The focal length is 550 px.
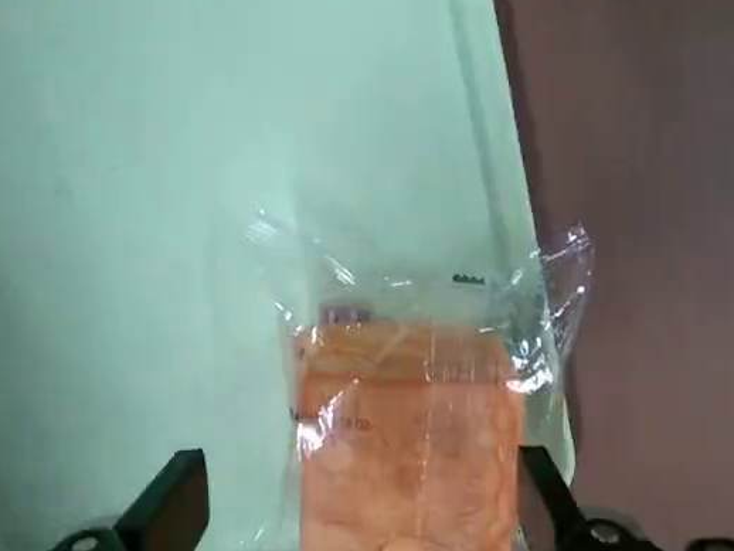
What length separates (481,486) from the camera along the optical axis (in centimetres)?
17.9

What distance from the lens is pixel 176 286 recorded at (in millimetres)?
213

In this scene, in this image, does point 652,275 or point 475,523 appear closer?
point 475,523

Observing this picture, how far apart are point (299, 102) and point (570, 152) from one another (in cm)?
9.9

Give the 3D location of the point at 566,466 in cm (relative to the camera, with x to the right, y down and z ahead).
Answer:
(7.9, 7.6, 21.4)

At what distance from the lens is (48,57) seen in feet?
0.655

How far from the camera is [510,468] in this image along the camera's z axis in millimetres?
178

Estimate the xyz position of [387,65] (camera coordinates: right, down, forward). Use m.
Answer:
(0.007, -0.073, 0.189)

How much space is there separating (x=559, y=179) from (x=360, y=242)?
0.076 metres

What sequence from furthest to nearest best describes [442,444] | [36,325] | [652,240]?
[36,325]
[652,240]
[442,444]

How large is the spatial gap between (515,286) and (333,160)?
81 millimetres

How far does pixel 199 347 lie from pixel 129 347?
1.09 inches

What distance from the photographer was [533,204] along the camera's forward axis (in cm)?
19.8

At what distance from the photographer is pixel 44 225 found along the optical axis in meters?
0.212

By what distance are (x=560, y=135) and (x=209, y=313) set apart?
14.7 centimetres

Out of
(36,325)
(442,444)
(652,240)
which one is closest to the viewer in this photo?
(442,444)

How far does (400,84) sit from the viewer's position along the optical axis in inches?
7.48

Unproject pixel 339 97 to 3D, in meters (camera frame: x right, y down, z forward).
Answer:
(-0.010, -0.063, 0.193)

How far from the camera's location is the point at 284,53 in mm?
191

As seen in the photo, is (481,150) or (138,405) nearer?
(481,150)

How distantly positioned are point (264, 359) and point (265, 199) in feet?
0.202

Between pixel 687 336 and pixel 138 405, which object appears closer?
pixel 687 336

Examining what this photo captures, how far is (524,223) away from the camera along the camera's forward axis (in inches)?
7.71
